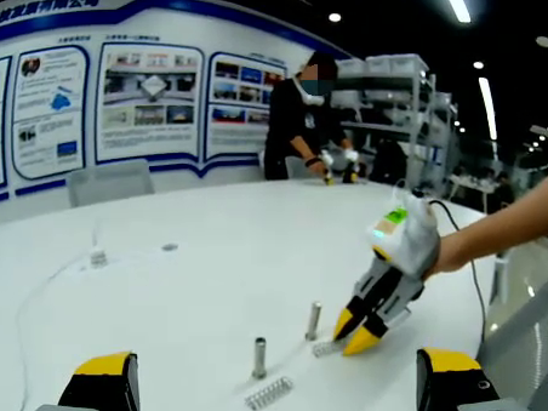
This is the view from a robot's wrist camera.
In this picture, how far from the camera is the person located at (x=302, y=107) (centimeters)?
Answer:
~154.7 centimeters
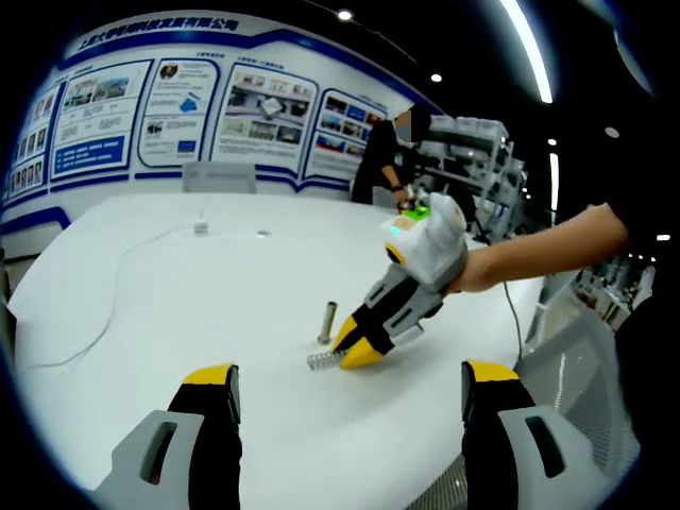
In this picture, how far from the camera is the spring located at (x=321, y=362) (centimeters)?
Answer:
~23.3 centimeters
